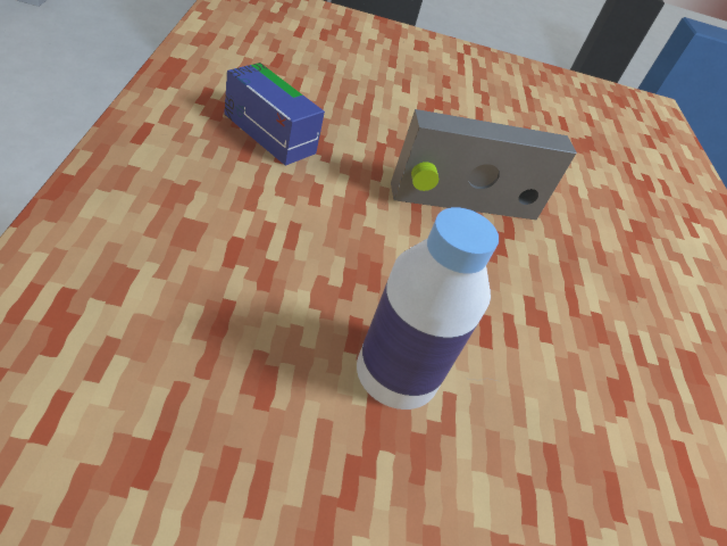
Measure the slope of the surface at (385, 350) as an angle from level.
90 deg

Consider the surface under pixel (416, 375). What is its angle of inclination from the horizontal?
90 deg

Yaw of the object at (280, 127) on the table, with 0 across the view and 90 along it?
44 deg

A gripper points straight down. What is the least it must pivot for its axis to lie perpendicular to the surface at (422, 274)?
62 deg

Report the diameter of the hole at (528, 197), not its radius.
1.6 centimeters

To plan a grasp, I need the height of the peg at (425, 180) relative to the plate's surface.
1.0 centimeters

